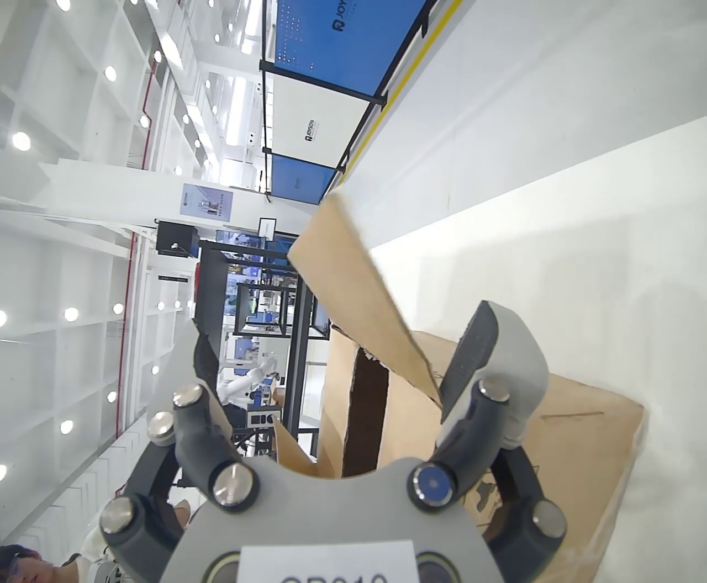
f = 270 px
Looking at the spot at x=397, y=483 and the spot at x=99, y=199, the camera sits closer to the spot at x=397, y=483.
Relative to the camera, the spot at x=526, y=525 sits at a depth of 6 cm.
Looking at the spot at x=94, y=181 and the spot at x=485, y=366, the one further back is the spot at x=94, y=181.
